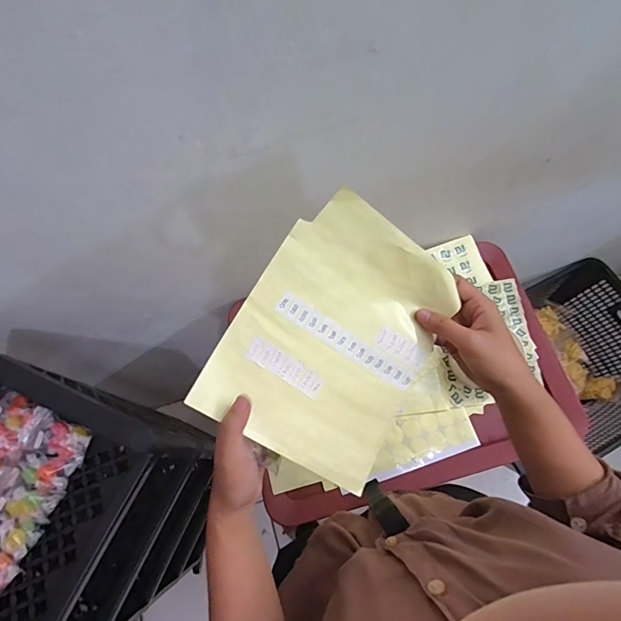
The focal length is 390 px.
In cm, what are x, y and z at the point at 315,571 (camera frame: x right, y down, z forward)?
(0.5, 27.9, 41.4)

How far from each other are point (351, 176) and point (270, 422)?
0.615 metres

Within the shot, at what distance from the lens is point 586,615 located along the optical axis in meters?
0.145

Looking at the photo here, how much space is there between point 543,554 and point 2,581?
532 millimetres

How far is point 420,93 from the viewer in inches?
25.05

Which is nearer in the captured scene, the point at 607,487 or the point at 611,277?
the point at 607,487

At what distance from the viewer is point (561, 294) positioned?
1.280 m

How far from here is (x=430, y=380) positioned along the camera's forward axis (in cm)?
63.4

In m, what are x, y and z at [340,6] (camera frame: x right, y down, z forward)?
(0.045, -0.455, 0.582)

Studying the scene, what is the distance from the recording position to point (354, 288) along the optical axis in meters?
0.332

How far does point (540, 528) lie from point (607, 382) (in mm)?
1269

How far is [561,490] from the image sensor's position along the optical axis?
326mm

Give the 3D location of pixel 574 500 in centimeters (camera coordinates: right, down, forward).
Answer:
(21.8, 15.7, 32.1)

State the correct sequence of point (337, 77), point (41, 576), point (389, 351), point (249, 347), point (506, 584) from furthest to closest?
point (337, 77) > point (41, 576) > point (389, 351) > point (249, 347) > point (506, 584)

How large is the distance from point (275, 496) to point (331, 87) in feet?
2.252

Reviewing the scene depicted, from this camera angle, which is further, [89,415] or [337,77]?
[337,77]

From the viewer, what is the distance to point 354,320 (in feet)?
1.092

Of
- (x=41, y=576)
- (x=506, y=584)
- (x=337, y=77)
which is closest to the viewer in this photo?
(x=506, y=584)

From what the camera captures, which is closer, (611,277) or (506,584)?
(506,584)

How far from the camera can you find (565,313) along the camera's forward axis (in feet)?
4.283

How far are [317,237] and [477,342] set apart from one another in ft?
0.527

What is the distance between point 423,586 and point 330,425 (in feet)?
0.404

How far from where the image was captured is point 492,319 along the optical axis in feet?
1.110
